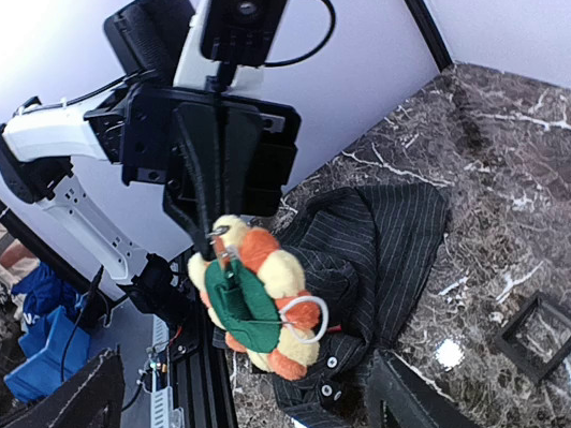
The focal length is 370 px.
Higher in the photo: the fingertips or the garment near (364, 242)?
the garment near (364, 242)

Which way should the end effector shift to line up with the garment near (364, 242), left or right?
right

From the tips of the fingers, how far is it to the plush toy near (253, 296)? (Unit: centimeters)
approximately 3.6 cm

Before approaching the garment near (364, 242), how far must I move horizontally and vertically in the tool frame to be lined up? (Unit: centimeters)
15.4 cm right and 18.1 cm down

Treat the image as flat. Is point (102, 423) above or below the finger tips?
below

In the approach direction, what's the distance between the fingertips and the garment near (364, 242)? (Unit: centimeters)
approximately 32.4 cm

